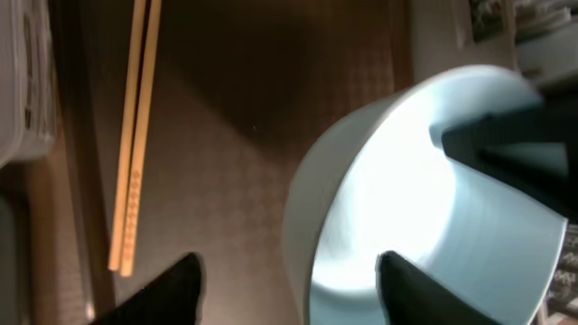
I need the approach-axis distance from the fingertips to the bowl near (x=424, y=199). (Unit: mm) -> about 58 millimeters
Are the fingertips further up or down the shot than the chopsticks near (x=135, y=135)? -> down
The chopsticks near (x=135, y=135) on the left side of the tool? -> yes
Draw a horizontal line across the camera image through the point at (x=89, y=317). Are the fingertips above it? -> yes
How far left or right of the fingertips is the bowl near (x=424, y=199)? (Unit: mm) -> 71 millimeters to the right
